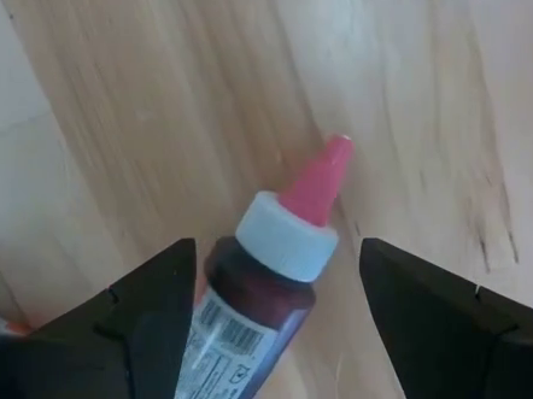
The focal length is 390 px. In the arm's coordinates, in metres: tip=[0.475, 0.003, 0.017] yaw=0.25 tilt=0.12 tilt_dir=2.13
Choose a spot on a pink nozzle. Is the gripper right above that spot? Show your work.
Pink nozzle: at (308, 199)
Spot straight below the gripper: (279, 253)
Error right in the image: about 0.007 m
Error up in the image: about 0.016 m
Image right, in the arm's axes = (cos(yaw), sin(yaw)) = (cos(0.25), sin(0.25)) = (0.969, 0.247)
Image up, in the arm's axes = (-sin(yaw), cos(yaw)) = (-0.247, 0.969)
Move = error right * image right + error up * image up = 0.007 * (0.969, 0.247) + 0.016 * (-0.247, 0.969) = (0.003, 0.017) m
New position = tip + move = (0.475, 0.003) + (0.003, 0.017) = (0.478, 0.020) m
Length of the move = sqrt(0.003^2 + 0.017^2) = 0.017 m
Lined up (within 0.02 m)? 0.017 < 0.02, so yes
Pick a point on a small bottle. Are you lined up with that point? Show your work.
Small bottle: at (265, 263)
Spot straight below the gripper: (279, 253)
Error right in the image: about -0.004 m
Error up in the image: about 0.001 m
Image right, in the arm's axes = (cos(yaw), sin(yaw)) = (cos(0.25), sin(0.25)) = (0.969, 0.247)
Image up, in the arm's axes = (-sin(yaw), cos(yaw)) = (-0.247, 0.969)
Move = error right * image right + error up * image up = -0.004 * (0.969, 0.247) + 0.001 * (-0.247, 0.969) = (-0.004, 0.000) m
New position = tip + move = (0.475, 0.003) + (-0.004, 0.000) = (0.471, 0.003) m
Length of the move = sqrt((-0.004)^2 + 0.000^2) = 0.004 m
Lined up (within 0.02 m)? 0.004 < 0.02, so yes
